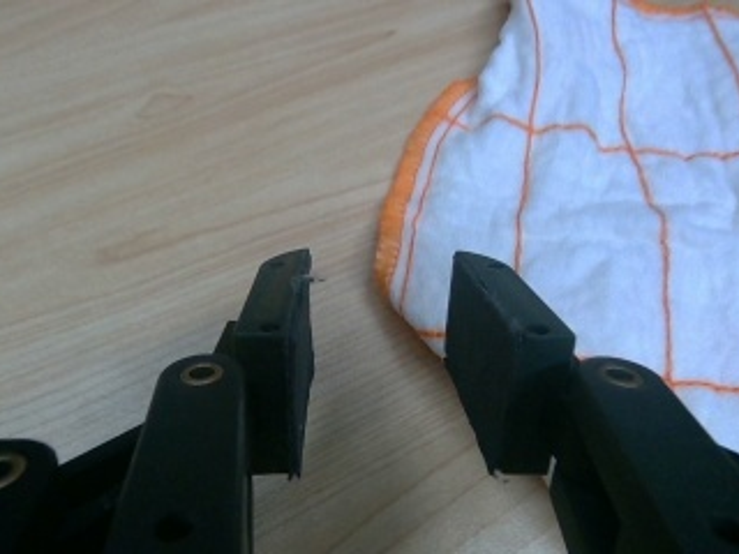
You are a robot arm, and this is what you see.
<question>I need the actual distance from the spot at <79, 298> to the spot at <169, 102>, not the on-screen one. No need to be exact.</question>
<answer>9 centimetres</answer>
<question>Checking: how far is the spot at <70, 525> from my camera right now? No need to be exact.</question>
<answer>6 centimetres</answer>
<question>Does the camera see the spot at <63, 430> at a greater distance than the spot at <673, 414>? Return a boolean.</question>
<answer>true</answer>
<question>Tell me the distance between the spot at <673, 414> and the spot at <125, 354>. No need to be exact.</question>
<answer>13 centimetres</answer>
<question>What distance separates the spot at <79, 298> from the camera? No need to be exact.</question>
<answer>14 centimetres</answer>
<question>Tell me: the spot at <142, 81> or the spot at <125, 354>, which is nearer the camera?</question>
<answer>the spot at <125, 354></answer>
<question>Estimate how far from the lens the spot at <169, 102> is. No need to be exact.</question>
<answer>19 centimetres</answer>
